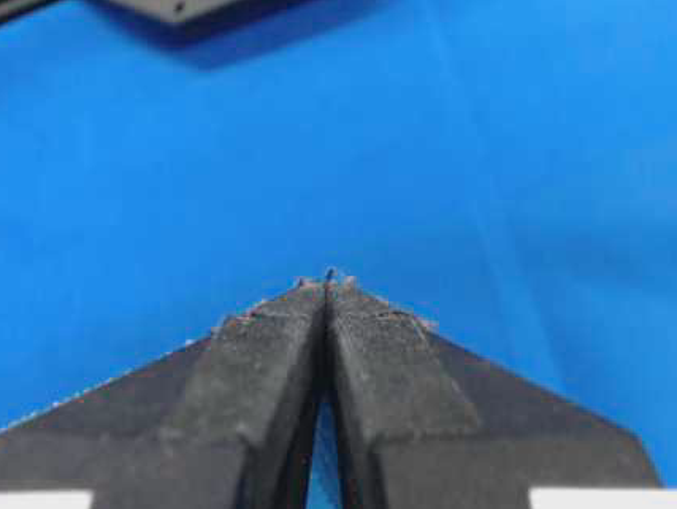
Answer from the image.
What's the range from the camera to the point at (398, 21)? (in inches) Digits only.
12.8
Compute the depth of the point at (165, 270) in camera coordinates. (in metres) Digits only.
0.306
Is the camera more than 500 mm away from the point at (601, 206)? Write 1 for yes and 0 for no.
0
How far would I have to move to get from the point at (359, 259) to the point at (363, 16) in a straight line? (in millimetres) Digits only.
89
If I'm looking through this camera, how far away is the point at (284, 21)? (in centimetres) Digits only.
33.8
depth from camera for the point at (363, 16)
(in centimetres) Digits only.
33.0
